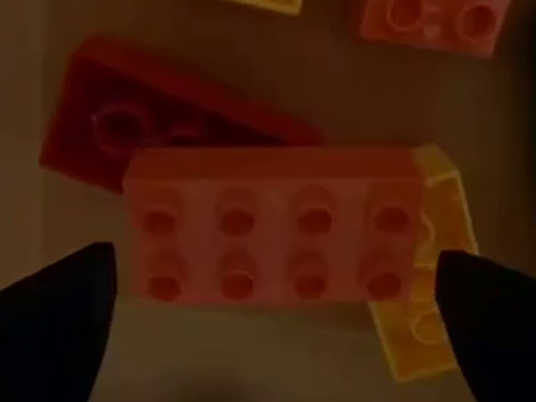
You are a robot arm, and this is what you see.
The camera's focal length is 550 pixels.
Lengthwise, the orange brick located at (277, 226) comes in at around six centimetres.
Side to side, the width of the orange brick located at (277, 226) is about three centimetres.
